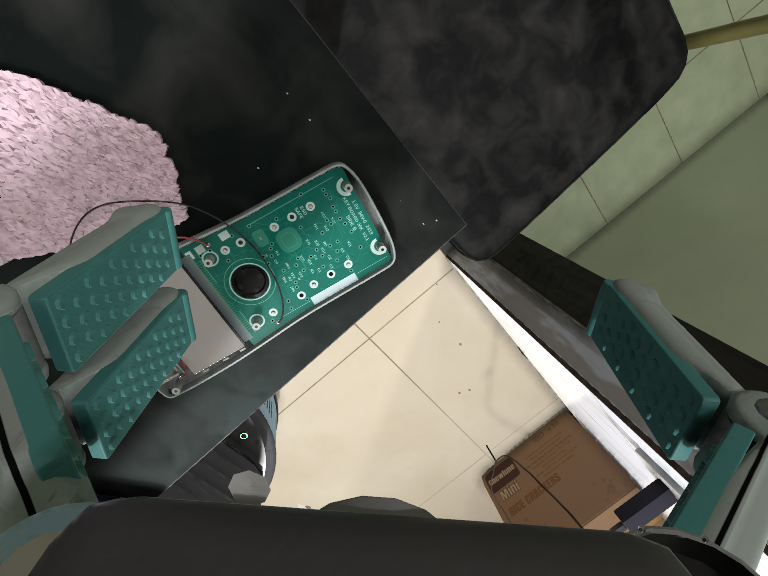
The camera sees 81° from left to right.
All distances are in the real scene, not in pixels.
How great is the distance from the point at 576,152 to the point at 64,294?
678mm

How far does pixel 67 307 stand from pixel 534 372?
55.60 inches

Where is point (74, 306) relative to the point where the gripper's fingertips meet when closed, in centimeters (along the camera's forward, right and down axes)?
(-4.4, -6.2, 0.3)

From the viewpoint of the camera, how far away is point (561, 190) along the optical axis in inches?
26.16

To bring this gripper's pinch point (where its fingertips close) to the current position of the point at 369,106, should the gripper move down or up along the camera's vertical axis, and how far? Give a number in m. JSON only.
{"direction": "up", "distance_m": 0.101}

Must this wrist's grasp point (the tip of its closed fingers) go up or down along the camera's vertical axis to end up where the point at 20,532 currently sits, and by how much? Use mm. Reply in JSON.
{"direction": "down", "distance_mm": 23}

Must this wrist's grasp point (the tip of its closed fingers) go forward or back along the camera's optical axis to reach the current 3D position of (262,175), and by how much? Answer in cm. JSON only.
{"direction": "forward", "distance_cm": 11.7}

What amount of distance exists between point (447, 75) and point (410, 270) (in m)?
0.386

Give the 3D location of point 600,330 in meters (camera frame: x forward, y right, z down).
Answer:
(0.127, 0.061, 0.012)

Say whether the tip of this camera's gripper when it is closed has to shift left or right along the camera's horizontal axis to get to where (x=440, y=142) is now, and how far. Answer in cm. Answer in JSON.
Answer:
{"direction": "right", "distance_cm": 7.4}

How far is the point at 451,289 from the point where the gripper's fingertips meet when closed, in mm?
1093

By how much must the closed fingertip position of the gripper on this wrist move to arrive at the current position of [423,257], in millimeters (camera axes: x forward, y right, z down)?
(154, 24, -20)

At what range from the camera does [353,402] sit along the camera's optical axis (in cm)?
128.1

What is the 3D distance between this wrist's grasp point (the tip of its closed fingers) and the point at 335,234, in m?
0.136

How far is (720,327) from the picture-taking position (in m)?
0.820

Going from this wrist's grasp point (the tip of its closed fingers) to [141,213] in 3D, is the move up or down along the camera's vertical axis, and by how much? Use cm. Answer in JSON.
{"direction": "up", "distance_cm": 2.0}

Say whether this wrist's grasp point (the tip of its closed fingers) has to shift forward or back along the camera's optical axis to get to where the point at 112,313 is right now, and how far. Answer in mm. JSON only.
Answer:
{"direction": "back", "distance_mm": 33}

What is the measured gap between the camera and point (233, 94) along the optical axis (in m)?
0.232

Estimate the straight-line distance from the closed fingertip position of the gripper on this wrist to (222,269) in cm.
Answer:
15.5

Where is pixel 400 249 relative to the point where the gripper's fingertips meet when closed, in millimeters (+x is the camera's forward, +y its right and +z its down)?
(149, 9, -25)
